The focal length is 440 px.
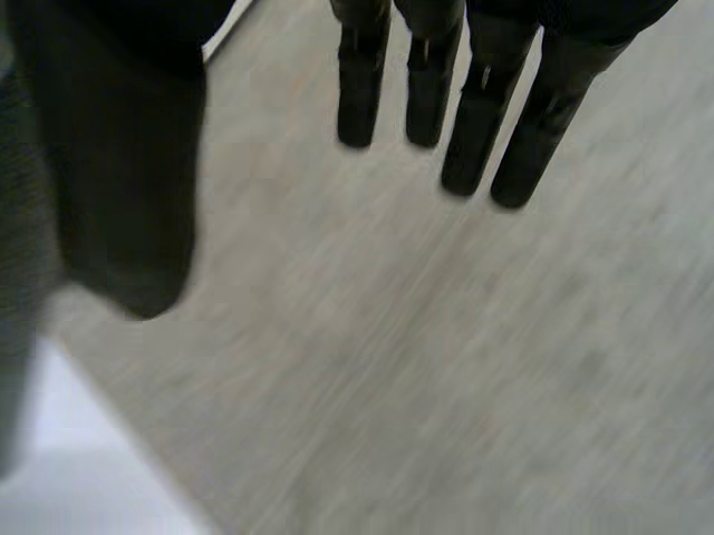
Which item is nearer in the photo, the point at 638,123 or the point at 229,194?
the point at 638,123

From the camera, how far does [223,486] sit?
0.53 m

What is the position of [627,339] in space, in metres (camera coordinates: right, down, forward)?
(0.269, 0.074, 0.428)

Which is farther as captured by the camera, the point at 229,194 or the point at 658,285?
the point at 229,194

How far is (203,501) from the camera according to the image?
0.53m

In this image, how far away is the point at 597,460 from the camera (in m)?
0.40

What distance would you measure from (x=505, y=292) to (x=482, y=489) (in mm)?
203

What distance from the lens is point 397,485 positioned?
45.9 centimetres

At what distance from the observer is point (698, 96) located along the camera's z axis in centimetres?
47.8

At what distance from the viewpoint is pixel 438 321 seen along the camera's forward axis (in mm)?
502

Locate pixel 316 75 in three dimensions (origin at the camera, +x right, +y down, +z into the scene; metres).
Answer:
(-0.059, -0.303, 0.702)

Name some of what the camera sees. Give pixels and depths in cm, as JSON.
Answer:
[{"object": "pale wood-grain floor", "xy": [446, 368], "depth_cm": 48.1}, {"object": "table", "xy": [79, 492], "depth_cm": 46.3}]

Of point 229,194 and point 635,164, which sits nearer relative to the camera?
point 635,164

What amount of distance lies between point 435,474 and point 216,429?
0.28 m

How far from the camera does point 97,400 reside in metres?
0.63

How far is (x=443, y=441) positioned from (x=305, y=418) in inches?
6.44

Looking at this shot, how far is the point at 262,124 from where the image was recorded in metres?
0.71

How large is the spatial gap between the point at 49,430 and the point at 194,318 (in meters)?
0.21
